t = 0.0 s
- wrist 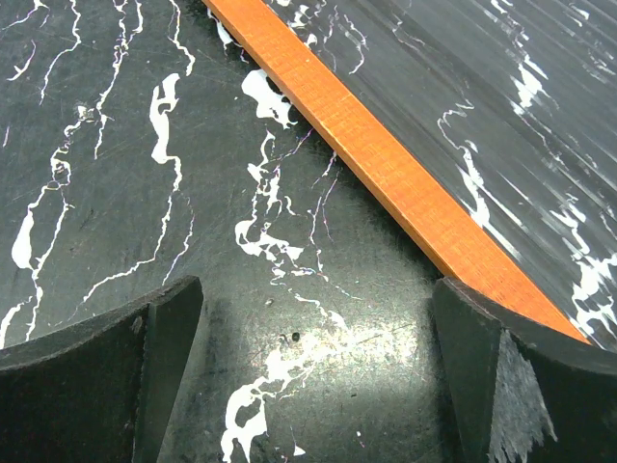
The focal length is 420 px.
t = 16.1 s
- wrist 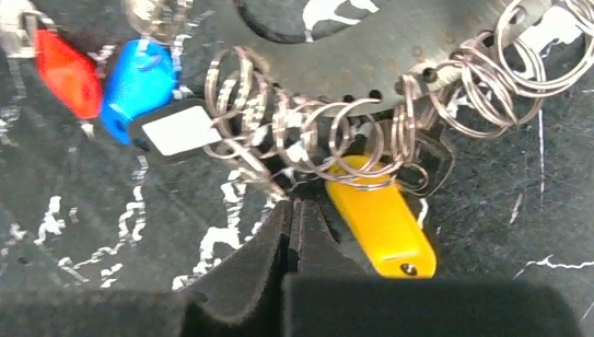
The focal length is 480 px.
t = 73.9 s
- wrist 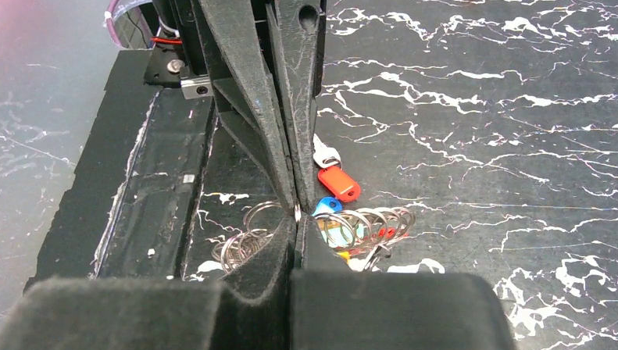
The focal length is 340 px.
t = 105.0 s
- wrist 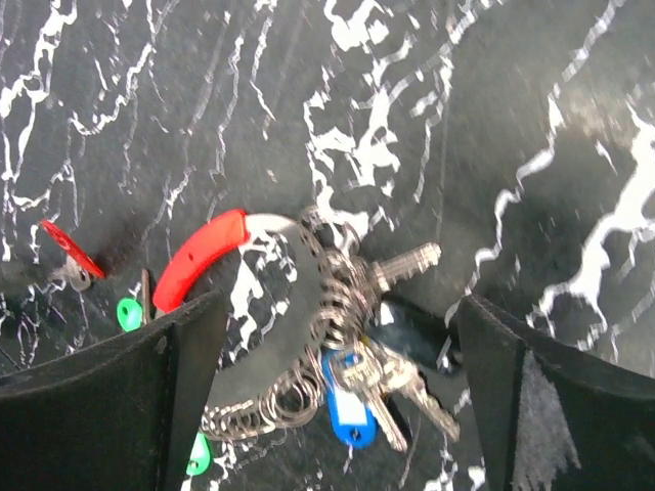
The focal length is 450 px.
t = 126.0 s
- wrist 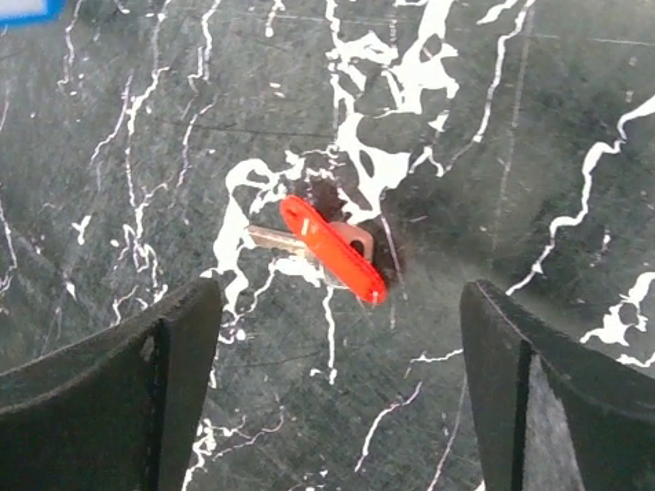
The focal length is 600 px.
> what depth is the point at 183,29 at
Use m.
Roughly 0.219 m
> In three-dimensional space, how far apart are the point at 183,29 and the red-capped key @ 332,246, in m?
Roughly 0.098 m
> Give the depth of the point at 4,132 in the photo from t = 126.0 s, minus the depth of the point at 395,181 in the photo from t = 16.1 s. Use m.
0.141 m
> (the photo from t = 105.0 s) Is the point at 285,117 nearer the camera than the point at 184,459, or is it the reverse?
The point at 184,459
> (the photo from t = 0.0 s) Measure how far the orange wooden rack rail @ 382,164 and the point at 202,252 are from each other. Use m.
Roughly 0.083 m
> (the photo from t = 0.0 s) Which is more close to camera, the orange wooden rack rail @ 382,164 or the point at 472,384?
The point at 472,384
